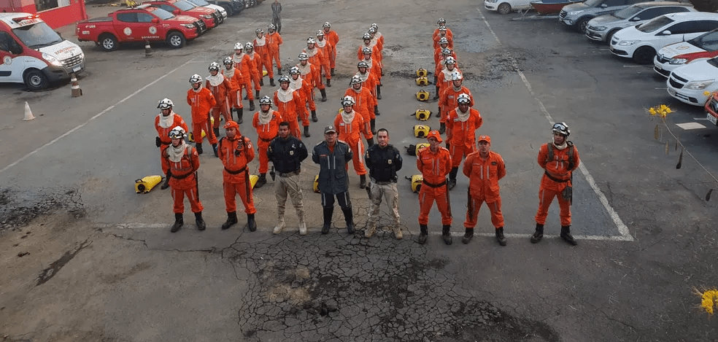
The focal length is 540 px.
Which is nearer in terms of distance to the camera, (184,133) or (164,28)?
(184,133)

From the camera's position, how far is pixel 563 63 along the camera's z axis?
18.0 metres

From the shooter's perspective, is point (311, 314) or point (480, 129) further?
point (480, 129)

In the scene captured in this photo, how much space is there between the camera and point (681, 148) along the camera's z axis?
11031mm

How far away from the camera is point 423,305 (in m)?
6.58

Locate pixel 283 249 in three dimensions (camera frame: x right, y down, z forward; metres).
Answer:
(-1.11, 1.15, 7.96)

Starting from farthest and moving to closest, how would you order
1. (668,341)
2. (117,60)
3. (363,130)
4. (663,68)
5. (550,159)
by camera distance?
(117,60) → (663,68) → (363,130) → (550,159) → (668,341)

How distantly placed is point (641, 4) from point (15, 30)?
21.8 metres

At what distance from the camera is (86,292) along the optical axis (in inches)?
281

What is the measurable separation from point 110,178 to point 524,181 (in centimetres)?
798

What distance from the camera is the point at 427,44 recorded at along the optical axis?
21.7m

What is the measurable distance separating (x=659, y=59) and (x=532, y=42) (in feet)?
20.7

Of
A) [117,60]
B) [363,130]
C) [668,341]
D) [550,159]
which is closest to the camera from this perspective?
[668,341]

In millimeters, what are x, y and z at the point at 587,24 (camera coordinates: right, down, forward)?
(8707, -5582, 20547)

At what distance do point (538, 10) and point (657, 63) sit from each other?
10.9m

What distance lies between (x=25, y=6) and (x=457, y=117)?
2479 centimetres

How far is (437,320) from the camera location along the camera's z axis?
249 inches

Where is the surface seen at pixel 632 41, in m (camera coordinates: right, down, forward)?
(8.73, -4.13, 17.25)

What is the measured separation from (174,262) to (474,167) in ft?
14.7

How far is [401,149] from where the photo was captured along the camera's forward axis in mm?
11656

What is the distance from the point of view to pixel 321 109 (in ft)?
48.0

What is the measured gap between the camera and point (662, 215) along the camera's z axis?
8531 mm

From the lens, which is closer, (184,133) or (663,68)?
(184,133)
